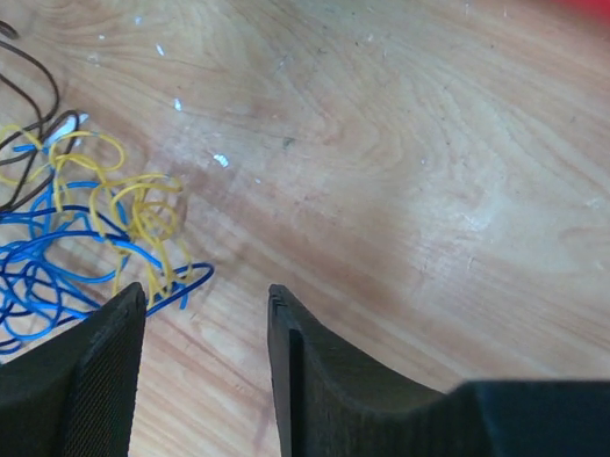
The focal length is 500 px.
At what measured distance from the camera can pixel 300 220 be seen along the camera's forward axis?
7.20 inches

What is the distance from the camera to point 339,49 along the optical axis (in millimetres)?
171

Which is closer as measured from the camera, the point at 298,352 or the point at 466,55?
the point at 298,352

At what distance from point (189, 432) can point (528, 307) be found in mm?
138

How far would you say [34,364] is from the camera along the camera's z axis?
3.12 inches

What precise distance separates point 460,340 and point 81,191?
0.154m

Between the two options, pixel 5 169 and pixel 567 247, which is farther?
pixel 5 169

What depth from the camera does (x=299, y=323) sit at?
0.357ft

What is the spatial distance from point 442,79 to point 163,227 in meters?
0.112

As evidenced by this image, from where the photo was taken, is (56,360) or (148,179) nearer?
(56,360)

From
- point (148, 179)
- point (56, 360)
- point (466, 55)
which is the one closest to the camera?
point (56, 360)

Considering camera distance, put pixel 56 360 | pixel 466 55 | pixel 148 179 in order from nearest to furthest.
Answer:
1. pixel 56 360
2. pixel 466 55
3. pixel 148 179

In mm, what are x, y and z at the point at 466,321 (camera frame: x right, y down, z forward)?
(54, 32, 181)

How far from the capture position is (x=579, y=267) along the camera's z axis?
0.568ft

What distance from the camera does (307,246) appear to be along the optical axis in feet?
0.604

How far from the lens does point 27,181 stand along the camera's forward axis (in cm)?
19.6

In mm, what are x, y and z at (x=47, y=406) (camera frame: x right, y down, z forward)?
(-33, 23, 60)

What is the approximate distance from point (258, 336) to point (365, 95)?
0.317 ft

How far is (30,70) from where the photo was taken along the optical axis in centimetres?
18.8

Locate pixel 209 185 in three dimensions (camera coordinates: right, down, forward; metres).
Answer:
(-0.036, -0.016, 0.185)

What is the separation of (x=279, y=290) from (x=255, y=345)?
5.7cm

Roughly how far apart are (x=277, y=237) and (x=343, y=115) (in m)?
0.049

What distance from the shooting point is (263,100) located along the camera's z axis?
0.581 ft
